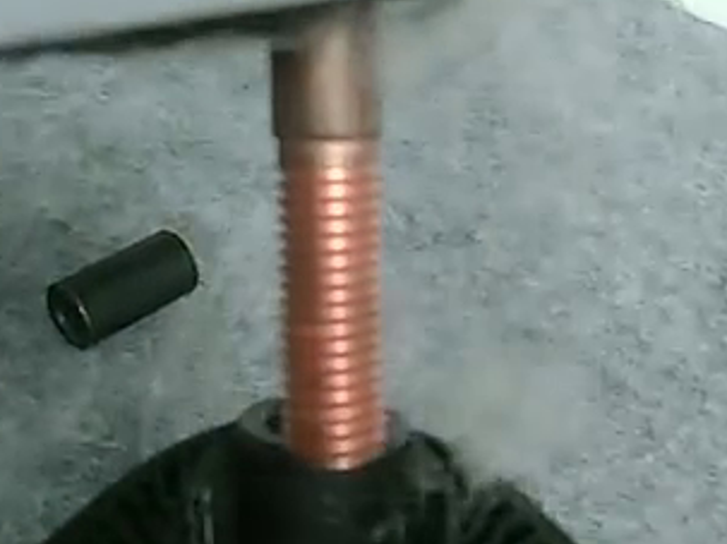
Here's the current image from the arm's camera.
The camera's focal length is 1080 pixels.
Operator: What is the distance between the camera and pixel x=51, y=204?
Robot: 29.4cm
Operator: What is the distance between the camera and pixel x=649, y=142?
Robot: 38.0cm
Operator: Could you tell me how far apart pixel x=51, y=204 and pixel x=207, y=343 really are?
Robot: 6.5cm
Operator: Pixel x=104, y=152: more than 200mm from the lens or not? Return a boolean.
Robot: True
